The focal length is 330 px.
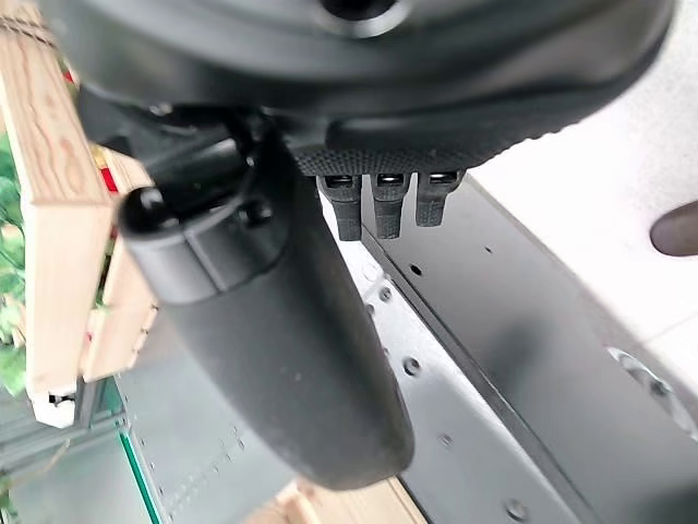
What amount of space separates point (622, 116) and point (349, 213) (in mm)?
572

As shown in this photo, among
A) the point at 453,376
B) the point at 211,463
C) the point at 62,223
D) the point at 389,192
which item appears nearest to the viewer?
the point at 389,192

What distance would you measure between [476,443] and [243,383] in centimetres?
19.1

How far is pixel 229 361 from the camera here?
0.203 feet

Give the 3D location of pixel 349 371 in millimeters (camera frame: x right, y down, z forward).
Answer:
(1, 21, 72)

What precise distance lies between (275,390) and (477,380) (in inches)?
7.50

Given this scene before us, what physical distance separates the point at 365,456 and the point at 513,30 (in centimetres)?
9.0

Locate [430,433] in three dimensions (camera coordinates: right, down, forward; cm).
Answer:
(5.8, 10.6, 22.0)

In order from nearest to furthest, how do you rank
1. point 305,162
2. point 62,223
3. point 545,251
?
point 305,162, point 62,223, point 545,251

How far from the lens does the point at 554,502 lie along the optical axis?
0.611ft

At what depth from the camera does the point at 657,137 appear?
467mm

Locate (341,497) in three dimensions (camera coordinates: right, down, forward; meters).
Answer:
(-0.001, 0.152, 0.226)

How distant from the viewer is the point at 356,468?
8.4cm

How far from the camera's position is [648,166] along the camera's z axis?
0.481 meters

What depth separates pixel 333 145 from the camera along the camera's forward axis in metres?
0.061

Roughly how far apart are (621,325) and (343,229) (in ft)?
1.948

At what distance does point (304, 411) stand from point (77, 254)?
35.6 centimetres

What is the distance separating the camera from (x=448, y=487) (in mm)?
213

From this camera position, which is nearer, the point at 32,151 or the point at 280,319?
the point at 280,319

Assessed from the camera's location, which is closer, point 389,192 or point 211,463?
point 389,192

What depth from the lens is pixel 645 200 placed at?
0.492 meters

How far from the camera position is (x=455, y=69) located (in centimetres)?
4.7

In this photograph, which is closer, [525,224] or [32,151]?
[32,151]
